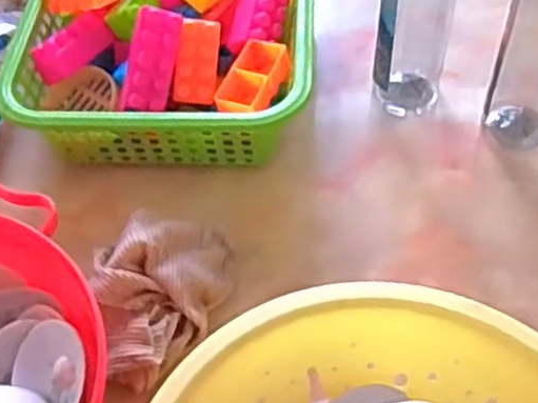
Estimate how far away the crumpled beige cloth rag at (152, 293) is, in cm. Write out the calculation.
Edges: (140, 214), (140, 393)
Physical size ≈ 11.3 cm
Size in the image = 393 − 214 = 179 px
Focal length ≈ 780 px
Depth = focal length × physical size / size in the image = 780 × 11.3 / 179 = 49.2 cm
